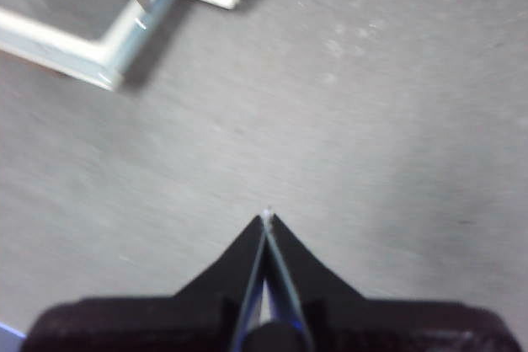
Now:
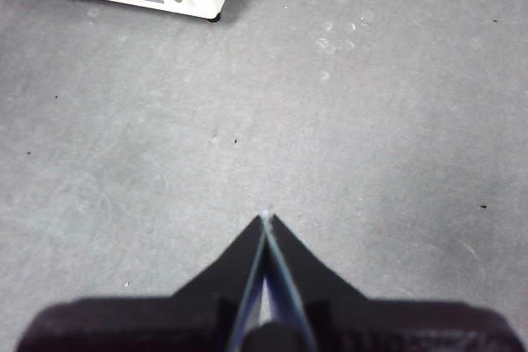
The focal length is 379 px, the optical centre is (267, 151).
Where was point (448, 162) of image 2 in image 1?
[438, 176]
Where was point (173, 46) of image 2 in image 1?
[187, 30]
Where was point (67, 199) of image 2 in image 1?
[70, 169]
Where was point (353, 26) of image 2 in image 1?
[363, 32]
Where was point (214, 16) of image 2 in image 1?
[230, 5]
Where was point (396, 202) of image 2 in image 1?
[385, 208]
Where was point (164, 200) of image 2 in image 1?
[165, 181]
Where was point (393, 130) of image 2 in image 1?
[391, 140]
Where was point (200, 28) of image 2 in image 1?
[215, 14]
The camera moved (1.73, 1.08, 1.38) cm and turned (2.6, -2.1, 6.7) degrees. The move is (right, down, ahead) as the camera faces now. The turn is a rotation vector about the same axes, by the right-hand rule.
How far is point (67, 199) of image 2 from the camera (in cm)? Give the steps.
In image 1: (70, 169)
Lens distortion: small
With the camera's turn undone = (70, 169) rotated by (-2.6, 2.1, -6.7) degrees = (91, 208)
Parallax in x = 91 - 67 = 24 px
Pixels from centre = 91 - 267 = -176 px
Depth = (focal length * move right - pixels from centre * move ahead) / parallax = (379 * 1.73 - (-176) * 1.38) / 24 = (655.67 - (-242.88)) / 24 = 898.55 / 24 = 37.4 cm
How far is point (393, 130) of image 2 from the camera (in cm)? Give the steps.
In image 1: (391, 140)
Lens distortion: small
With the camera's turn undone = (391, 140) rotated by (-2.6, 2.1, -6.7) degrees = (405, 142)
Parallax in x = 405 - 393 = 12 px
Pixels from centre = 405 - 267 = 138 px
Depth = (focal length * move right - pixels from centre * move ahead) / parallax = (379 * 1.73 - 138 * 1.38) / 12 = (655.67 - 190.44) / 12 = 465.23 / 12 = 38.8 cm
